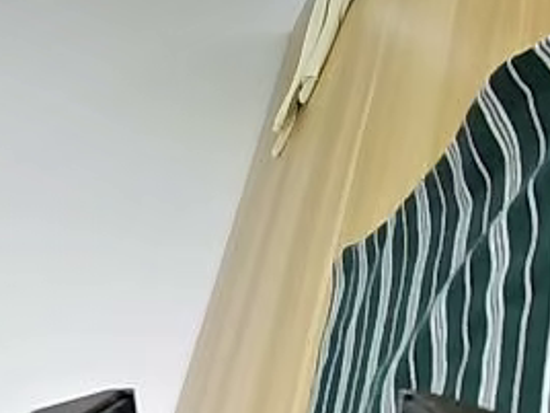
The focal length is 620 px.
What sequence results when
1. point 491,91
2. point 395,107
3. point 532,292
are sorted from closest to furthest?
point 532,292, point 491,91, point 395,107

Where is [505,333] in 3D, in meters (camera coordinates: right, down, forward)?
(0.082, 0.045, 0.219)

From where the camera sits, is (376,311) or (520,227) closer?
(520,227)

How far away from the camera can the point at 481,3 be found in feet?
1.280

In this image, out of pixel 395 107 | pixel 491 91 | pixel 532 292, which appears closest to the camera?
pixel 532 292

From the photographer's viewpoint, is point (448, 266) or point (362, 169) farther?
point (362, 169)

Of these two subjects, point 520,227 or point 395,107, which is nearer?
point 520,227

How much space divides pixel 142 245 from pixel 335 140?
334mm

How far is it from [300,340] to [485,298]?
0.729 ft

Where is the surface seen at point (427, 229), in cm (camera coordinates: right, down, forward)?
(7.7, 1.2, 32.1)

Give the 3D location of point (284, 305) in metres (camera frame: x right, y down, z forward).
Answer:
(0.008, 0.082, 0.514)

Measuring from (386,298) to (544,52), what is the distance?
0.140 meters

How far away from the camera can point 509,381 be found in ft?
0.672

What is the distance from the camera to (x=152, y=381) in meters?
0.726

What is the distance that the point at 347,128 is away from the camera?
1.815 ft

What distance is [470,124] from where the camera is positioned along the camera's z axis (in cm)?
29.6

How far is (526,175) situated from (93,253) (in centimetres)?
60.8

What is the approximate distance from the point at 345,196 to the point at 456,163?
0.176 metres

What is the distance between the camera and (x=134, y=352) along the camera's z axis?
0.734m

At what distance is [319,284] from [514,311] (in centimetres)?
24.3

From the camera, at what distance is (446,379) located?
24.6 centimetres

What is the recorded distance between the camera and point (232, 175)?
0.890 m

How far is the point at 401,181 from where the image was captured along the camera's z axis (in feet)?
1.290
